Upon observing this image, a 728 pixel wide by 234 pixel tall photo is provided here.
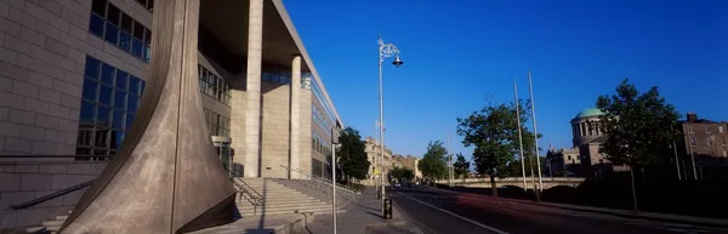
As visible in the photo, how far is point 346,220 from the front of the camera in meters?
20.1

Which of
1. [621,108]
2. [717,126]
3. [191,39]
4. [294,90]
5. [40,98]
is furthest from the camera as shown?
[717,126]

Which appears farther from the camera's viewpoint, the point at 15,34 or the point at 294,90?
the point at 294,90

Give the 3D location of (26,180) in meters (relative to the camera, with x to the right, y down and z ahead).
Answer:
(-11.62, 2.17, 14.96)

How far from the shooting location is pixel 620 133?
1134 inches

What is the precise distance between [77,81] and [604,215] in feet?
89.9

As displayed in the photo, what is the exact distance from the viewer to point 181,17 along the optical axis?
1341 centimetres

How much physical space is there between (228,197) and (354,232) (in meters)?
4.73

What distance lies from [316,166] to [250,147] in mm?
26289

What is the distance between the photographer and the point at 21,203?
14719mm

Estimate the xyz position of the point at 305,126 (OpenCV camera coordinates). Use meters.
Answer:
(-6.79, 1.12, 50.22)

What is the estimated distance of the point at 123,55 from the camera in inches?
846

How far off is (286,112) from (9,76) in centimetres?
3136

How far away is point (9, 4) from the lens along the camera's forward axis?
14781 millimetres

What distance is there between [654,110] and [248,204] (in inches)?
1023

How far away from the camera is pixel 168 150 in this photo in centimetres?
1199

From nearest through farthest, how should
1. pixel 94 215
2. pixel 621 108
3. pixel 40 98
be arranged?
pixel 94 215 < pixel 40 98 < pixel 621 108

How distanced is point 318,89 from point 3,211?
149 ft

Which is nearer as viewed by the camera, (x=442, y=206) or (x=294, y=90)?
(x=442, y=206)

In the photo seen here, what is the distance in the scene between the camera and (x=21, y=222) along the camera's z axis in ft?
47.8

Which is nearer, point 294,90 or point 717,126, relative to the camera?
point 294,90

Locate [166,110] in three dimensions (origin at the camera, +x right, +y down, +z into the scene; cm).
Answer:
(-558, -17, 1231)

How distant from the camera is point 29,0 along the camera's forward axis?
15625 millimetres
